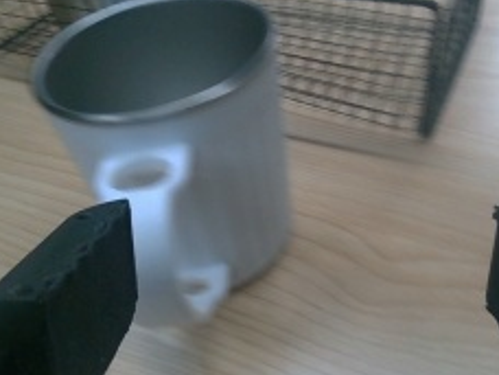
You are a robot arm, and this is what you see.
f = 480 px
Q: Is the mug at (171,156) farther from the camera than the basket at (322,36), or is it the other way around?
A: basket
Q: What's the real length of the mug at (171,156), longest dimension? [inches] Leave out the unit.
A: 5.1
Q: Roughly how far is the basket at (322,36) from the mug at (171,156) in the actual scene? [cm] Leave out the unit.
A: 25.6
